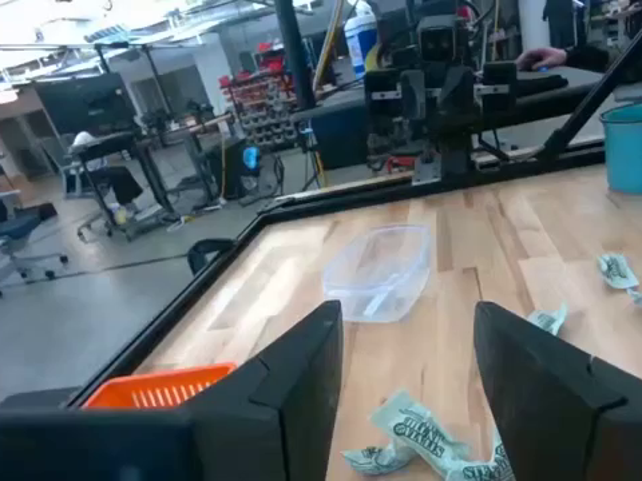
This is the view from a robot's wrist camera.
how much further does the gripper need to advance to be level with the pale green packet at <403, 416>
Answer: 109mm
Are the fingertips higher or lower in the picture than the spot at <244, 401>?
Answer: higher
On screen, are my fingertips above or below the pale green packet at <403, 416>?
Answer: above
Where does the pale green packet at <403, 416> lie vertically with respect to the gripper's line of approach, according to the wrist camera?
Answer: 127mm down
